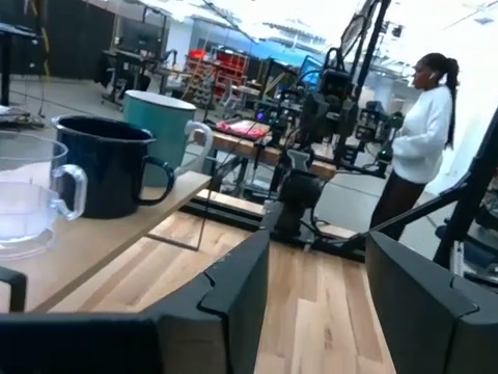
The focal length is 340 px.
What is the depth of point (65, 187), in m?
0.278
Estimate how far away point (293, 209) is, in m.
0.780
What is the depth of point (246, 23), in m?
4.412
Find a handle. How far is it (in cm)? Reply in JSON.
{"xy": [150, 160], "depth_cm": 37.6}
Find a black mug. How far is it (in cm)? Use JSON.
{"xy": [107, 144], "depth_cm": 34.2}
